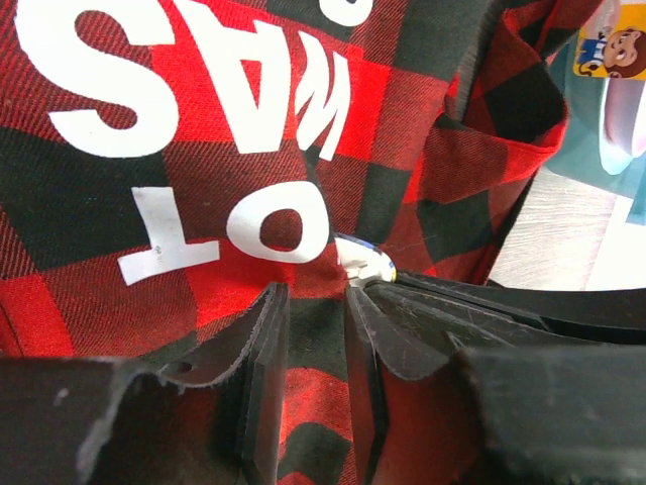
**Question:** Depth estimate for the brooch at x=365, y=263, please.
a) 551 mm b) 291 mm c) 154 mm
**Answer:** c) 154 mm

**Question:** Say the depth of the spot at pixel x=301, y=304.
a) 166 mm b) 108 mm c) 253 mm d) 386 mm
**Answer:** a) 166 mm

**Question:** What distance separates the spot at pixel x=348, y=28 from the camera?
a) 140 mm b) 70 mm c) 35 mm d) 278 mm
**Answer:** a) 140 mm

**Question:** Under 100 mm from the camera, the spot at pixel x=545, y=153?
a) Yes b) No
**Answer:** b) No

